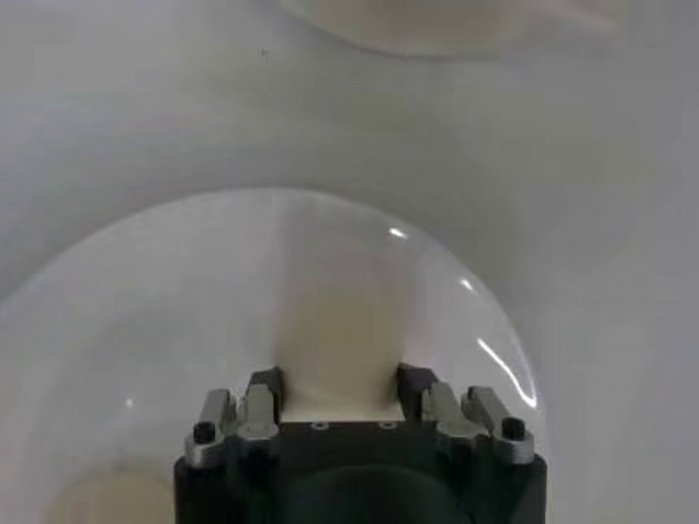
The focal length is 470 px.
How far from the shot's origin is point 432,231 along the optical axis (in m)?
0.276

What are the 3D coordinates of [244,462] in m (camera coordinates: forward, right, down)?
(0.144, -0.033, 0.063)

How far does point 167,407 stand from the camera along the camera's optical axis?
0.741ft

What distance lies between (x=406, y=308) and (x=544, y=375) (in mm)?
116

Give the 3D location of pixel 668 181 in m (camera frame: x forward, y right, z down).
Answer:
(0.329, 0.215, -0.054)

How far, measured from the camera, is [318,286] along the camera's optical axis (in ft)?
0.779

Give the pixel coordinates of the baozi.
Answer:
(345,343)

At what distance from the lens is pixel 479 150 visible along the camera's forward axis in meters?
0.284

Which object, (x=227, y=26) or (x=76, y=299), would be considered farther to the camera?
(x=227, y=26)

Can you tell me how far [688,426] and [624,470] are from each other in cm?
6.1

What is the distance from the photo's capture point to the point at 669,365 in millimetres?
334

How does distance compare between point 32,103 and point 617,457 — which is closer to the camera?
point 32,103

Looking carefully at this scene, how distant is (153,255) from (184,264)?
0.015 m

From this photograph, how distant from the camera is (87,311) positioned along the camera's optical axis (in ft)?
0.662

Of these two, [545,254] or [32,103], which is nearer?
[32,103]

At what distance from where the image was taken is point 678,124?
1.085 feet

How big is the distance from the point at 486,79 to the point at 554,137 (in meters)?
0.058

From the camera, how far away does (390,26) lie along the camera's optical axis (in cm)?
25.8
